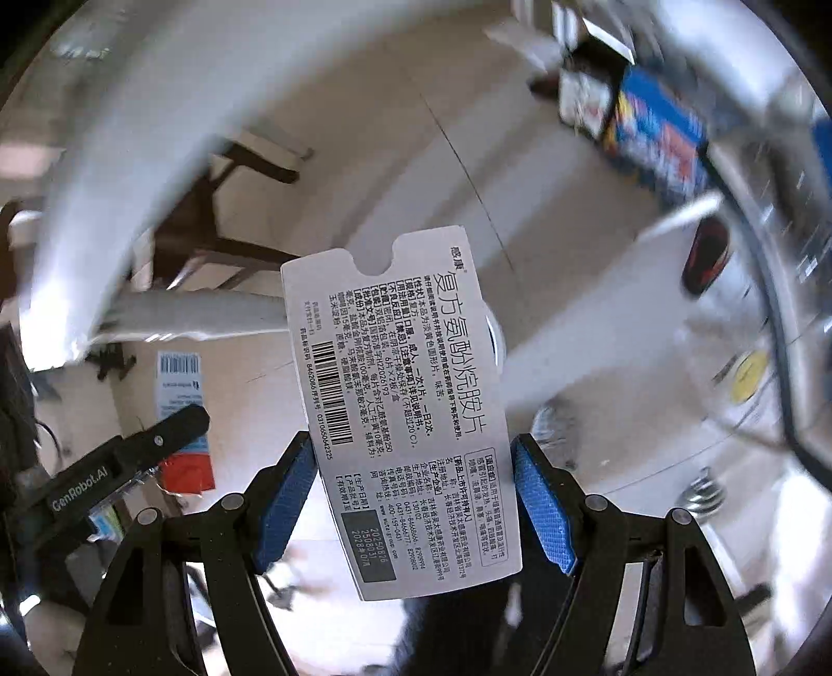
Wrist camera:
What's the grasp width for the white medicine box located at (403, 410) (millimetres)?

67 mm

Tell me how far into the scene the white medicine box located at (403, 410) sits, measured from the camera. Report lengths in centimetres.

10.5 cm

